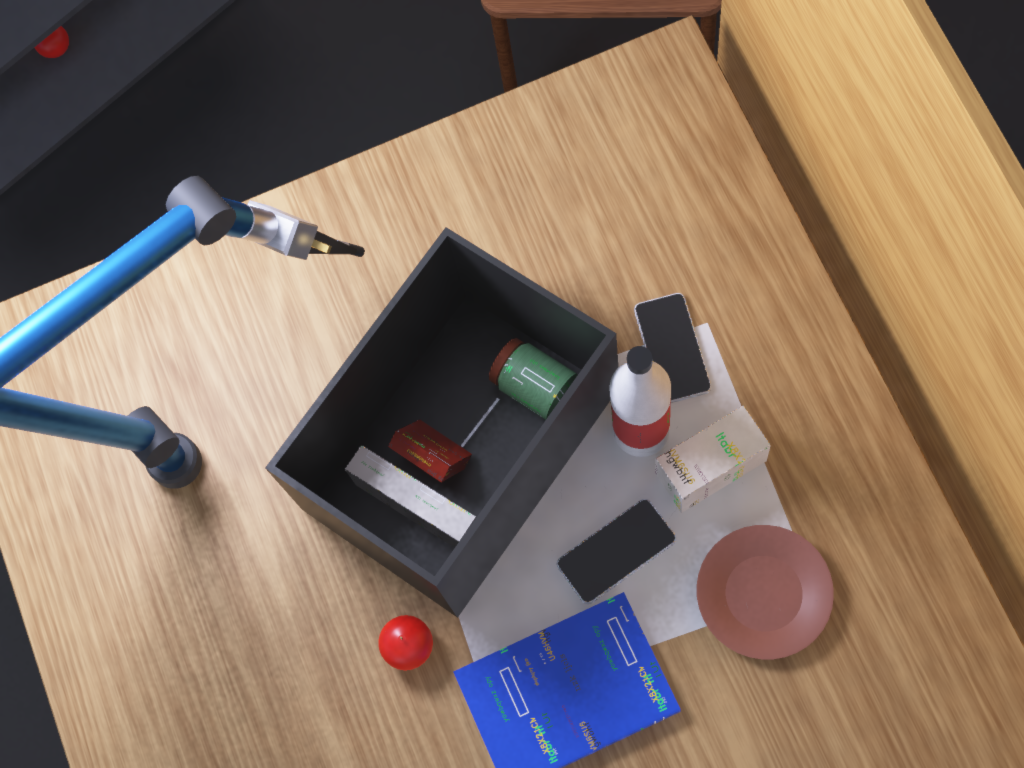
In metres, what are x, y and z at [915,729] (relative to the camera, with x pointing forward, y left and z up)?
(2.034, -0.506, -0.433)

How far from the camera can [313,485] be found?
84.44 inches

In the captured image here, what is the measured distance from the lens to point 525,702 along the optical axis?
2.063 meters

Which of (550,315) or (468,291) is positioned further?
(468,291)

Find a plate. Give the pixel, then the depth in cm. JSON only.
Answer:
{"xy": [765, 592], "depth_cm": 209.8}

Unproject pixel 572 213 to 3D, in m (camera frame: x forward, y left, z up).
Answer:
(2.287, -0.085, 0.240)

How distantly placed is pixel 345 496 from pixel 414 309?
0.279 metres

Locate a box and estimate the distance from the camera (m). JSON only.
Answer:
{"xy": [409, 496], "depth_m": 2.088}

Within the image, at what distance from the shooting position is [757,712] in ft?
6.748

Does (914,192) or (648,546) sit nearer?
(914,192)

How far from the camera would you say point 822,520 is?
2.125 meters

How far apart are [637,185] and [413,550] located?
604 mm

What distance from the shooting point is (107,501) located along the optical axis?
7.265 ft

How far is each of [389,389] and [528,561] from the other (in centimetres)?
29.9

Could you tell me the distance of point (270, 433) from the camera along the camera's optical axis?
2225 millimetres

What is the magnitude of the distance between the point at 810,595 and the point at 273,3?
197.0 centimetres

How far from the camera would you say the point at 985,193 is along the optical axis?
5.584 ft

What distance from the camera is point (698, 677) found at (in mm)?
2076

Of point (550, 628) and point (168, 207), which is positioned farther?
point (550, 628)
